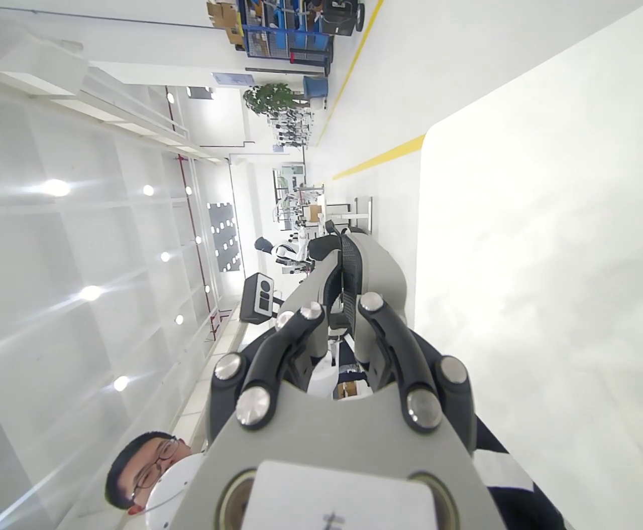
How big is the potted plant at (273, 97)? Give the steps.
Real size ~ 105.7 cm
Endpoints: (246, 105), (292, 92)
Size in pixels = sqrt((292 - 246)**2 + (105 - 92)**2) = 48 px
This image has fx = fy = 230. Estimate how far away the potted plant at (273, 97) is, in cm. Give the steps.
Distance = focal length * real size / size in pixels = 230 * 105.7 / 48 = 506.5 cm
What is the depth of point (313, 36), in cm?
387.5
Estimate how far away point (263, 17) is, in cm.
362.5
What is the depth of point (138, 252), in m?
4.46
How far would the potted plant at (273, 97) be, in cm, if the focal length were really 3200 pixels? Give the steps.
Distance = focal length * real size / size in pixels = 3200 * 105.7 / 48 = 7046.7 cm
